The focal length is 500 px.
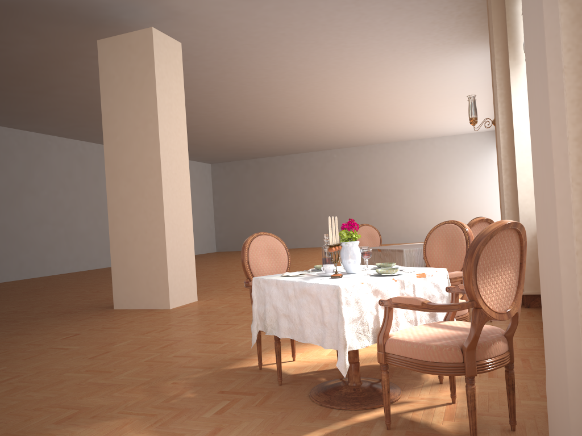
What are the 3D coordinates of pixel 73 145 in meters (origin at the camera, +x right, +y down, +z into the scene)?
(-6.58, -2.37, 15.22)

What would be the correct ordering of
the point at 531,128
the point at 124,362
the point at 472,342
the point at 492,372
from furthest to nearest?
the point at 124,362 > the point at 492,372 > the point at 472,342 > the point at 531,128

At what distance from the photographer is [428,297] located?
2632 mm

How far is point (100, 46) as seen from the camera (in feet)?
22.1

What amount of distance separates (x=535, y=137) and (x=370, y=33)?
724cm

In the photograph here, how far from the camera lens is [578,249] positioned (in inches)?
44.9

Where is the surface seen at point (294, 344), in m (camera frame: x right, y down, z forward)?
(0.03, 0.85, 3.58)

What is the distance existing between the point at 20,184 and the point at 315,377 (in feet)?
41.9

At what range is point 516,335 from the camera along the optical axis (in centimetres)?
390

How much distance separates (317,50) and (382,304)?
739 centimetres

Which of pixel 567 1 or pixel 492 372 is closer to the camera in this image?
pixel 567 1

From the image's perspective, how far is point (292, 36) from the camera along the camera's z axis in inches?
319

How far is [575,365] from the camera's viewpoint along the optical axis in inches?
45.7

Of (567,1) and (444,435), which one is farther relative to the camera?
(444,435)

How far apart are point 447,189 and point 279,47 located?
1237 cm

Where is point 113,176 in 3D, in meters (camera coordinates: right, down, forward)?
(-2.35, -0.63, 6.70)

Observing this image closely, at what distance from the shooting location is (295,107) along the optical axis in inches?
511

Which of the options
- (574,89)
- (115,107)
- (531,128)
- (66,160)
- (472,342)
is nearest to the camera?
(574,89)

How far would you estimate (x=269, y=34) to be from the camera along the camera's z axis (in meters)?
7.94

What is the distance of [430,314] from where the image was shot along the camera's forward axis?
2.63m

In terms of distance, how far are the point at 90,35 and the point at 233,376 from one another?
6278mm

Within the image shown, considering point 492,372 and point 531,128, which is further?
point 492,372

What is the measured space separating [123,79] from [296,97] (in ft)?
19.5
